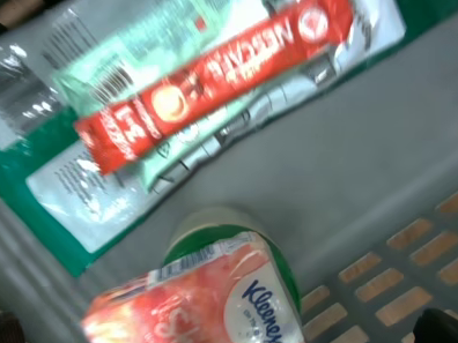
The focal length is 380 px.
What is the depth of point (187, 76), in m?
0.189
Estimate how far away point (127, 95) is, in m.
0.200
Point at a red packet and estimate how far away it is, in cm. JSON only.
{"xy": [289, 38], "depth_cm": 18.8}
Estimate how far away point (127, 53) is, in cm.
19.4
